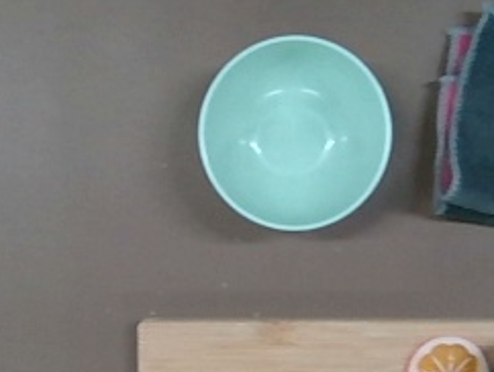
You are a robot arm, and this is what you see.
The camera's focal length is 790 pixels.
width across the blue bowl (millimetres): 123
